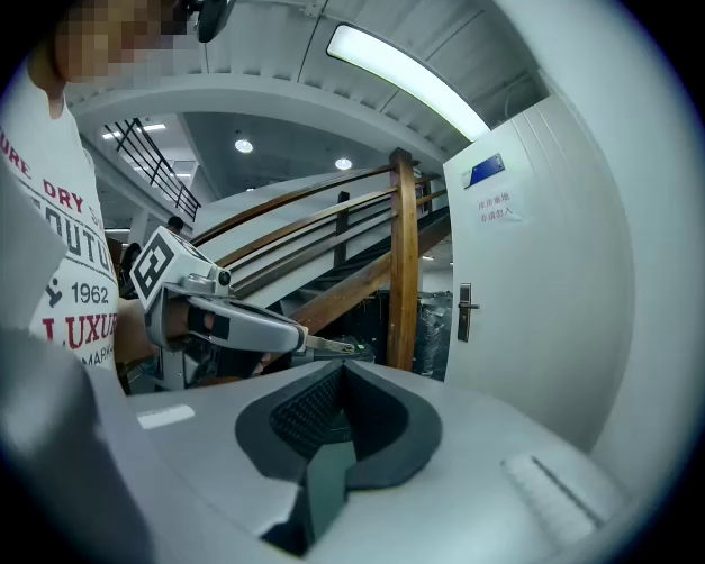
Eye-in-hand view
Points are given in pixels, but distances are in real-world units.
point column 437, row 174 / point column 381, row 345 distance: 2.00m.
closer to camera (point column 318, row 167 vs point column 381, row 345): Point column 381, row 345.
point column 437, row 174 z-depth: 1.56m.
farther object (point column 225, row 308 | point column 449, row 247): Point column 449, row 247.
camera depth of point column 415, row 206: 1.29m.
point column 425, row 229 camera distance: 1.54m.
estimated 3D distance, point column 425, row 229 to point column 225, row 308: 1.72m.
